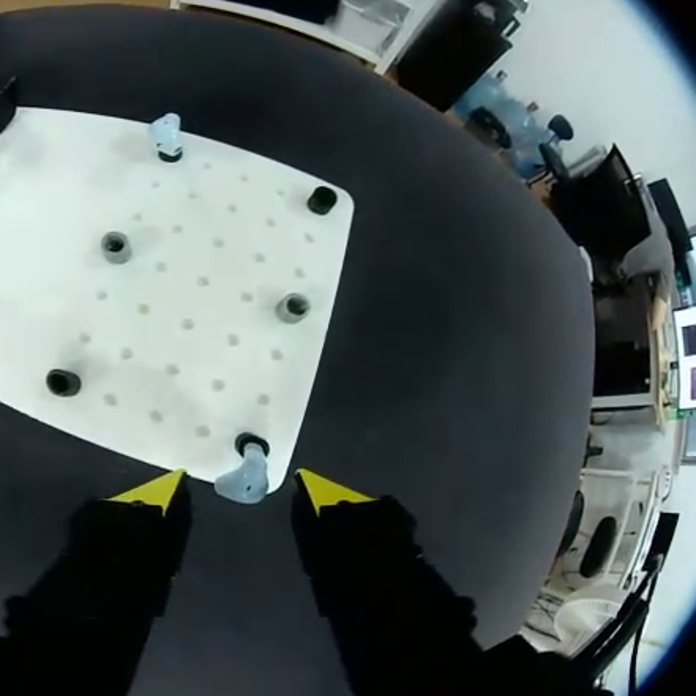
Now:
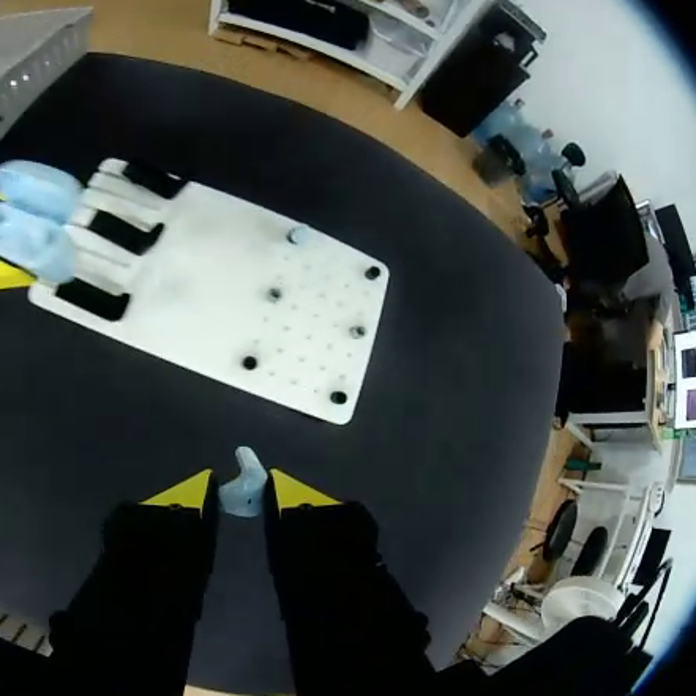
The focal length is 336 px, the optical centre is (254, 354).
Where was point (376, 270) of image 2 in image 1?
[328, 196]
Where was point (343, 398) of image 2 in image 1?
[261, 446]
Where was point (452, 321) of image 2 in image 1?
[466, 289]
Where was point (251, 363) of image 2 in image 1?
[67, 384]
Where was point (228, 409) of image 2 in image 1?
[47, 465]
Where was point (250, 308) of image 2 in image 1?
[77, 276]
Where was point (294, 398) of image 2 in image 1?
[161, 447]
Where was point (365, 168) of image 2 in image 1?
[309, 71]
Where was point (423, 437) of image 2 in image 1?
[426, 493]
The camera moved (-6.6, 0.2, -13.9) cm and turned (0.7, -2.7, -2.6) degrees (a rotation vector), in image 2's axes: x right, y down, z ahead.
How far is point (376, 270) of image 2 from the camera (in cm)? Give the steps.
Match in image 1: (328, 196)
Lens distortion: too large to triangulate
Estimated depth ≈ 28.7 cm
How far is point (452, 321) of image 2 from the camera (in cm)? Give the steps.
Match in image 1: (466, 289)
Lens distortion: too large to triangulate
Estimated depth ≈ 31.5 cm
